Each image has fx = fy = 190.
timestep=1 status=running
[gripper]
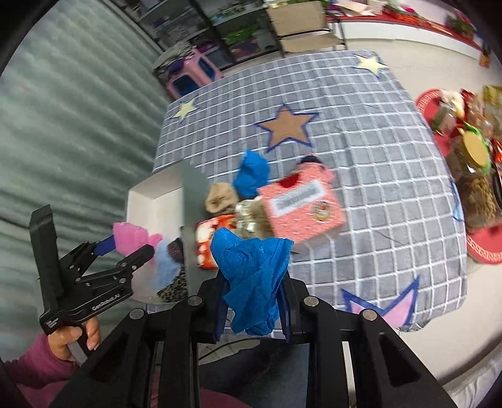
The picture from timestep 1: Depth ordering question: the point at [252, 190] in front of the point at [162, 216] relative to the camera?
Yes.
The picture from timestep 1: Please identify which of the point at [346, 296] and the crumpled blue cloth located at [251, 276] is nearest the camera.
The crumpled blue cloth located at [251, 276], it seems.
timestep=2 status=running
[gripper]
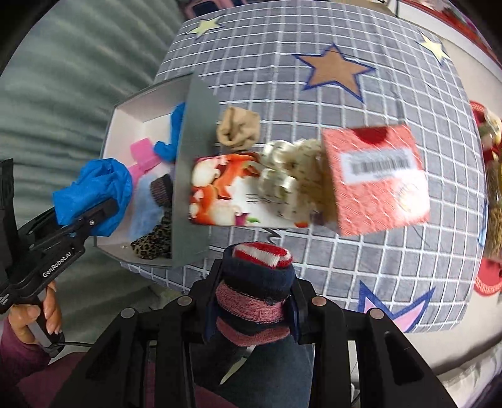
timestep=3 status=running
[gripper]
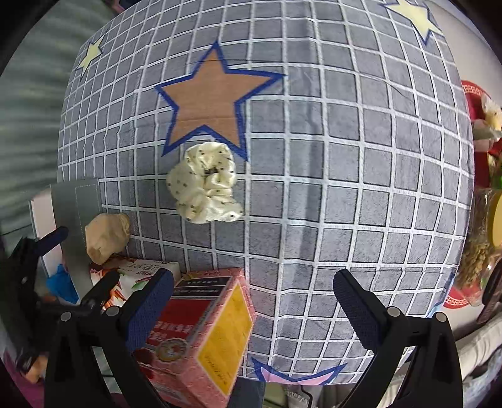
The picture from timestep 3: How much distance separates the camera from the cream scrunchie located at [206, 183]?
Estimated at 16.3cm.
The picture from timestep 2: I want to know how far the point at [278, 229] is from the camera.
26.9cm or so.
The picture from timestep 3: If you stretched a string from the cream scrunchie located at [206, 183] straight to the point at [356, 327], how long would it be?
I'd say 15.2cm.
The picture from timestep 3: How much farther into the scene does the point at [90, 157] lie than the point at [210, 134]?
Roughly 4.6cm farther from the camera.
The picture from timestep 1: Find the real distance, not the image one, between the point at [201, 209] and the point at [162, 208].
Around 15.6cm, point to point.
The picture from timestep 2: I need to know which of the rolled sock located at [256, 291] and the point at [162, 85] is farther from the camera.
The point at [162, 85] is farther.
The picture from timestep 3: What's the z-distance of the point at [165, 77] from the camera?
Approximately 18.2cm.
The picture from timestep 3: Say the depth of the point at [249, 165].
Around 18.8cm.
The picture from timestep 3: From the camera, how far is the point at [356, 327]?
7.3cm from the camera.
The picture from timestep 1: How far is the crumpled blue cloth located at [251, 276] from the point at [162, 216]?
Around 46.1cm, point to point.
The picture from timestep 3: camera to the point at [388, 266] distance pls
Maybe 17.6cm.
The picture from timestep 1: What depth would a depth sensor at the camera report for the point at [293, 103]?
I'd say 42.6cm.
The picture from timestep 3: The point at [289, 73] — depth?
I'd estimate 15.8cm.
